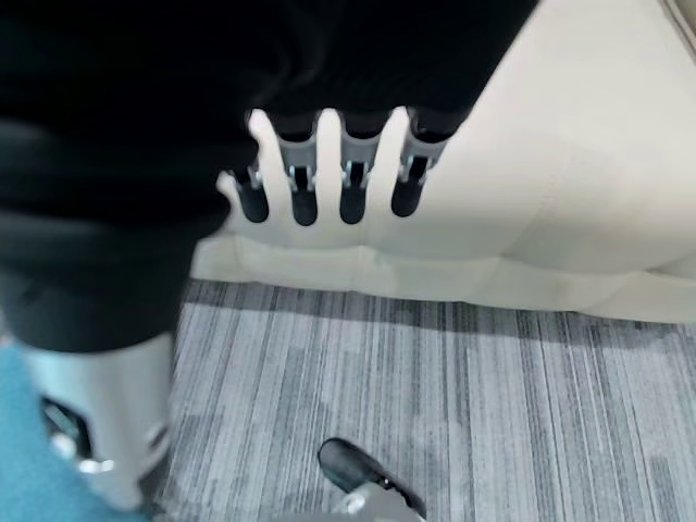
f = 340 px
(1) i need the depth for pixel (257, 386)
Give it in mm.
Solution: 613
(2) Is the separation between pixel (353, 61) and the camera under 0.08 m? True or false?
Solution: True
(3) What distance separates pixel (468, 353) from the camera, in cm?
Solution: 64.9
